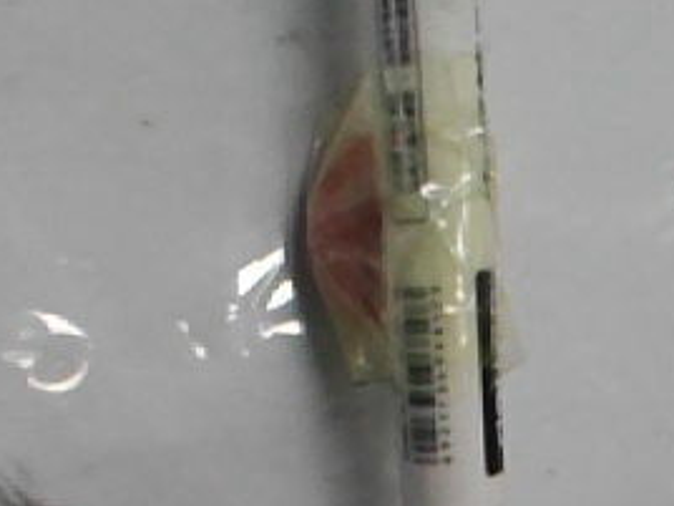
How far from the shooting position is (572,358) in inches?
7.96

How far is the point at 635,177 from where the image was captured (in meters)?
0.205

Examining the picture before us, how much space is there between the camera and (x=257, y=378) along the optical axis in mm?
186

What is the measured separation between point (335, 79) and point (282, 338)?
0.131ft

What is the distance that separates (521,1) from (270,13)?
4.1 centimetres

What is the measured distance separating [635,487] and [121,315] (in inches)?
3.57

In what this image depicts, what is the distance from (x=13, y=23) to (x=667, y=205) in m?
0.107

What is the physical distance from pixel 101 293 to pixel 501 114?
68 mm

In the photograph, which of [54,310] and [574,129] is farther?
[574,129]

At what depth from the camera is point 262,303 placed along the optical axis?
0.186 m

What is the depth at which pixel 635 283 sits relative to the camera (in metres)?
0.205

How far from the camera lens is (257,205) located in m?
0.186

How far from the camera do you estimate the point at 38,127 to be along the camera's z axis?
6.94 inches

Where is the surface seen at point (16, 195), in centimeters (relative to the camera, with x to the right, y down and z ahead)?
(-4.4, -0.8, 17.6)

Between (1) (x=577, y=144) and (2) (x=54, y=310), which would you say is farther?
(1) (x=577, y=144)

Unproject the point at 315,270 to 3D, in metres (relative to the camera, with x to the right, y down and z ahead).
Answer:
(-0.003, 0.003, 0.185)

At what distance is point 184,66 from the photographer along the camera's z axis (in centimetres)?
18.2

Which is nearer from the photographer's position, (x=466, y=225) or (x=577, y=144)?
(x=466, y=225)

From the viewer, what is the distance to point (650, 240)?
20.6 centimetres

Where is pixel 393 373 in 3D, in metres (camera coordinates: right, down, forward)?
(0.008, 0.017, 0.178)

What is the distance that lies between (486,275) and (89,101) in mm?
61
